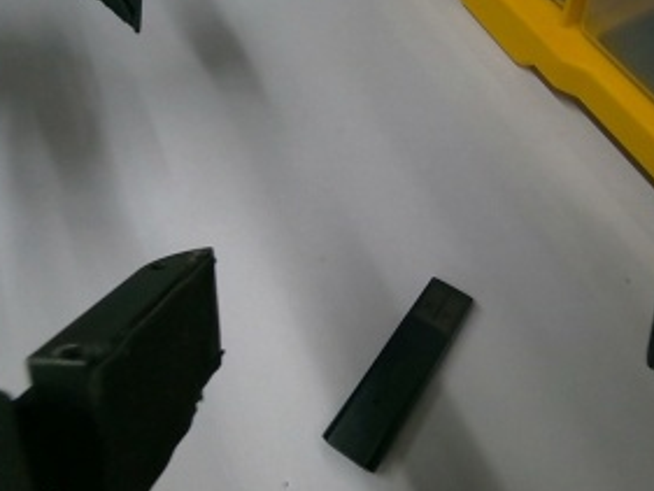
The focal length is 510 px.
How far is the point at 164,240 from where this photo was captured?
20.3 centimetres

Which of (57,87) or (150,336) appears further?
(57,87)

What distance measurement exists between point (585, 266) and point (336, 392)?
0.309ft

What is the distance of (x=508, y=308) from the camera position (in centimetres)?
16.4

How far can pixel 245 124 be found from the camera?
223mm

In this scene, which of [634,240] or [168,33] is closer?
[634,240]

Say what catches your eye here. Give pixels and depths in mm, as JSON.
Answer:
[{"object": "white table", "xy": [299, 166], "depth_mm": 207}, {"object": "small black block", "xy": [399, 373], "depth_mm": 153}]

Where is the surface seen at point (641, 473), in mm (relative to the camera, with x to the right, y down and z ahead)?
(89, 65, 135)

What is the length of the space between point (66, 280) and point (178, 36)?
5.20 inches

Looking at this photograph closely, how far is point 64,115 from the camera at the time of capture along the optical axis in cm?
24.4

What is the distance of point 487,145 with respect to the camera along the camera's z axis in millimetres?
195

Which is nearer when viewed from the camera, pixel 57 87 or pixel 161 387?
pixel 161 387

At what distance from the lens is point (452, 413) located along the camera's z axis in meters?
0.153

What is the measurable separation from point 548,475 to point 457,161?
11.4cm

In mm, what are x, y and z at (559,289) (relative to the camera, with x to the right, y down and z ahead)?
(79, 15, 163)

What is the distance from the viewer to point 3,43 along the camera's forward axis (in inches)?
10.86

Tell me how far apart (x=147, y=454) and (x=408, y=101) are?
0.178 m

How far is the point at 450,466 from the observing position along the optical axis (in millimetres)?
147
